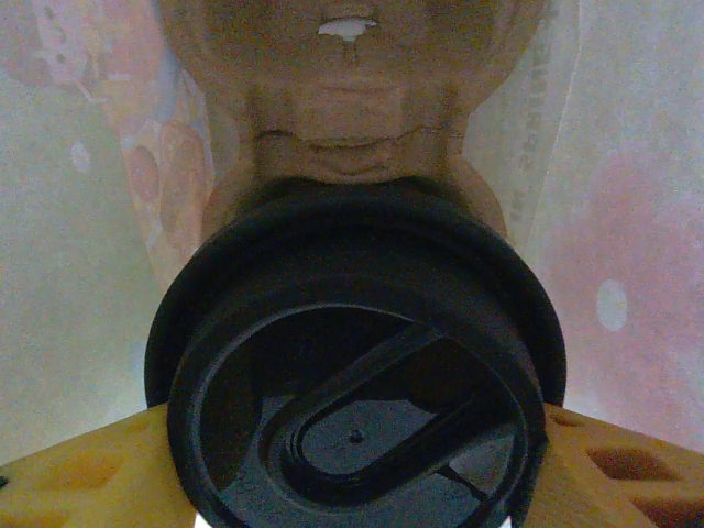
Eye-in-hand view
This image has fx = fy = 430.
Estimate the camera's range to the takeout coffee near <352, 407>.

84 millimetres

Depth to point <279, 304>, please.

71 millimetres

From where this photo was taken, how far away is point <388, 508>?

87 millimetres

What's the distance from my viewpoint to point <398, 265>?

76 millimetres

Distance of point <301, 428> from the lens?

86 millimetres

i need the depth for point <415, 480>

83 millimetres

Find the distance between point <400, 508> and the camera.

87 millimetres

